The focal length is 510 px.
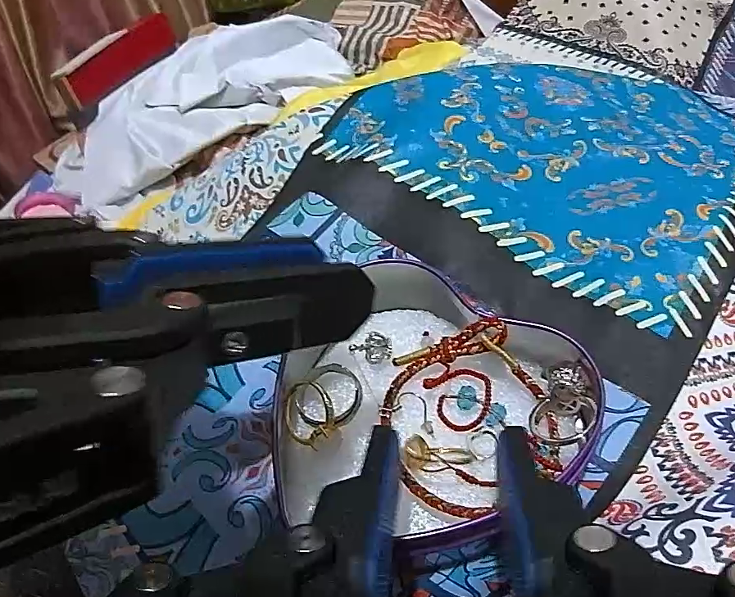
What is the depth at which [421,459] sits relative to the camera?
0.450 feet

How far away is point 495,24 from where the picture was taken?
31.33 inches

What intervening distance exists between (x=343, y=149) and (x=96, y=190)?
0.50 metres

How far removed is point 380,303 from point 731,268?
0.15 m

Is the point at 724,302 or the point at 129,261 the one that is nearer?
the point at 129,261

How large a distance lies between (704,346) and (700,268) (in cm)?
3.9

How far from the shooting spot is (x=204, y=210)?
30.6 cm

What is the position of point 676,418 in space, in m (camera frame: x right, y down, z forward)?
(0.107, 0.042, 0.150)

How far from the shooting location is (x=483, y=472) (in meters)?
0.13

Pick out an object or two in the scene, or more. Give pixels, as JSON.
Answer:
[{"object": "red braided cord bracelet", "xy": [449, 351]}, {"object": "silver ring", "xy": [564, 400]}]

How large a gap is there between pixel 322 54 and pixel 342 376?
735 mm

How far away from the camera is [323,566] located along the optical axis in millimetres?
72

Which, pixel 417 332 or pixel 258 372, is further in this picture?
pixel 258 372

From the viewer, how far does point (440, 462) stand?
136 millimetres

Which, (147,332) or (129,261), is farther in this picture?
(129,261)

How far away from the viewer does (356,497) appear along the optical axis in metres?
0.09

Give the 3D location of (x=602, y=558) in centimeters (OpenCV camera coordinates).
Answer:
(3.5, 4.0, 6.4)

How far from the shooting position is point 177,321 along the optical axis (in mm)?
80
